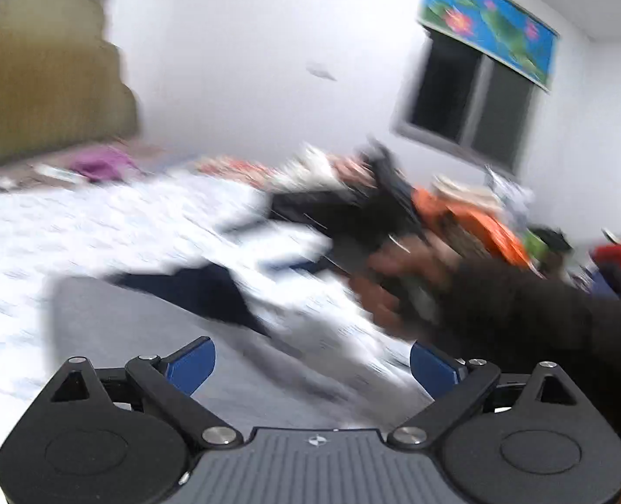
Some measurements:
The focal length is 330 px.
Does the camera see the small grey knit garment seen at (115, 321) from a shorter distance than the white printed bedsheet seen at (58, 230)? Yes
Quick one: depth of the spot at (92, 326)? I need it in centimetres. Depth: 24.5 centimetres.
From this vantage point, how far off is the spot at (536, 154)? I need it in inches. About 80.5 inches.
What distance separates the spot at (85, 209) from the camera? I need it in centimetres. Close to 48.3 centimetres.
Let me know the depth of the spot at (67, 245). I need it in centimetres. The spot at (67, 245) sits about 36.1 centimetres away.
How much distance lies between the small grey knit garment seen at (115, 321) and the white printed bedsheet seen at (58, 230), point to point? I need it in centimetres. 25.8 centimetres or so.
